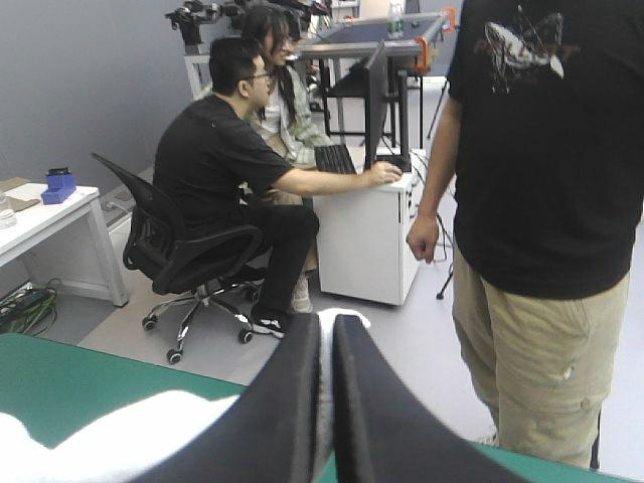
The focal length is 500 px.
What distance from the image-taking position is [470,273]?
1072mm

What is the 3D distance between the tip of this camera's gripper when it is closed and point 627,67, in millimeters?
680

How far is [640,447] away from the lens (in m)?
1.49

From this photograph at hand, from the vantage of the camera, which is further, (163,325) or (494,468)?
(163,325)

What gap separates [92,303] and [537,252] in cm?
230.4

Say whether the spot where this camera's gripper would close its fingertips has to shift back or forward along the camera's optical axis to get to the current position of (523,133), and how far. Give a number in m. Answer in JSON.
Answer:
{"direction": "forward", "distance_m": 0.630}

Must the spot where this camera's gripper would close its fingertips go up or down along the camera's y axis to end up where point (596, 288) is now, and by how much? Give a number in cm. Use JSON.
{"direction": "down", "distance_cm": 8.4}

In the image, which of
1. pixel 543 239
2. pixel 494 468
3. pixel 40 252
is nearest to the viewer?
pixel 494 468

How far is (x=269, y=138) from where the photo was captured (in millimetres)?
2067

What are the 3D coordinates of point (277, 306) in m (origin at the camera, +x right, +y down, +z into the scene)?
(-0.191, 0.385, 2.151)

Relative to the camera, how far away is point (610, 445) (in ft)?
4.96

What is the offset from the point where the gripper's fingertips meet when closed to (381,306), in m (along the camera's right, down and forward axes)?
(0.279, 0.379, 2.178)

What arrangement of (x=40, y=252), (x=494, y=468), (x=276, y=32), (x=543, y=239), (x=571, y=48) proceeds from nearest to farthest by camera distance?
(x=494, y=468)
(x=571, y=48)
(x=543, y=239)
(x=276, y=32)
(x=40, y=252)

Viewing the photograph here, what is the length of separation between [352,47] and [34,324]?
79.88 inches

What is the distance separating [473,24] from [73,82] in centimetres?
278.5

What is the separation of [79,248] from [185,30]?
4.665 ft

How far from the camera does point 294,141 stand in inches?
84.79

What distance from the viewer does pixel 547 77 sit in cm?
69.4

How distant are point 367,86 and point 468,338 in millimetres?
987

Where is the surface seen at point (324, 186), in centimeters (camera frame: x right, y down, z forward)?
(1.1, -10.8, 171.8)

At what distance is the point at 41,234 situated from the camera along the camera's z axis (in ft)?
6.47

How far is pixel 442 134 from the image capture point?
1065 millimetres

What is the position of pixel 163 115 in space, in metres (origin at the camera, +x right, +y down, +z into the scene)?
(-1.173, -0.762, 3.708)

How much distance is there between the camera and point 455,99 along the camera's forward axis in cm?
100.9

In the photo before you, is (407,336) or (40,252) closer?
(407,336)

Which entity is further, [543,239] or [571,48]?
[543,239]

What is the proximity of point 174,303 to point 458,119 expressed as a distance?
172.7 centimetres
